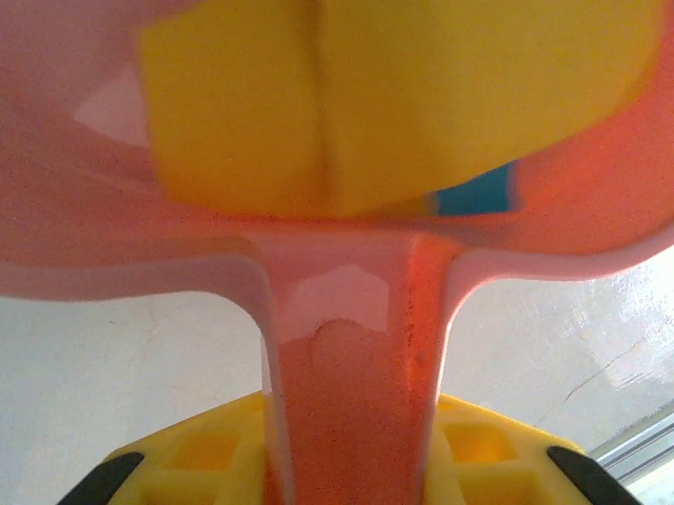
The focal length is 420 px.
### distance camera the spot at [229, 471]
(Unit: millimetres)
approximately 61 mm

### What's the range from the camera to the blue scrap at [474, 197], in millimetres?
approximately 84 mm

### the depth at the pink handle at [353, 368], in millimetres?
approximately 61 mm

